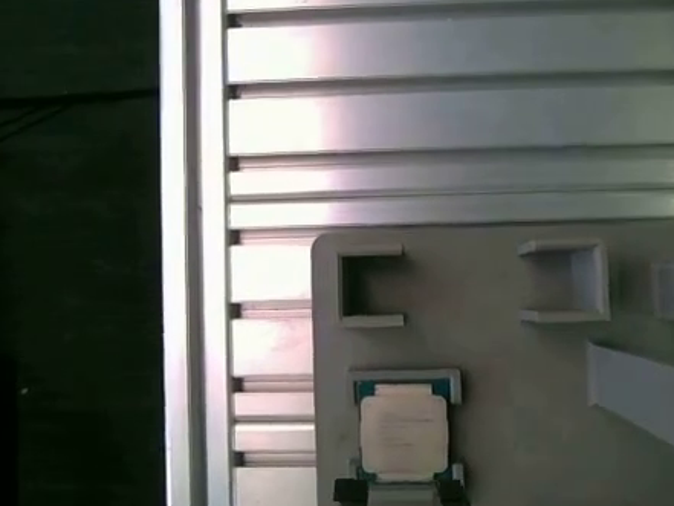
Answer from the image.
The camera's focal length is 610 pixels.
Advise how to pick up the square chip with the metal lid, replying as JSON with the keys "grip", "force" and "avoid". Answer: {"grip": "hold it by opposite edges", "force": "gentle", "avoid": "touching the contacts on the underside"}
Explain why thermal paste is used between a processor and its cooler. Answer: It fills tiny air gaps so that heat passes more easily from the processor to the cooler.
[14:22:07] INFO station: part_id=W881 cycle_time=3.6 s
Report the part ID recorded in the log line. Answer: W881
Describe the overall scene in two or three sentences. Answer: A grey plate with raised bracket-like holders sits on a silvery, grooved metal surface. One holder near the bottom contains a square chip with a pale metal lid and blue-green edges, and two dark gripper tips are visible beside it. The left side of the view is mostly dark.
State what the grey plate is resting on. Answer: A grooved silvery metal surface
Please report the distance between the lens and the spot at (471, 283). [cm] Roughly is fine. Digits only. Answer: 31
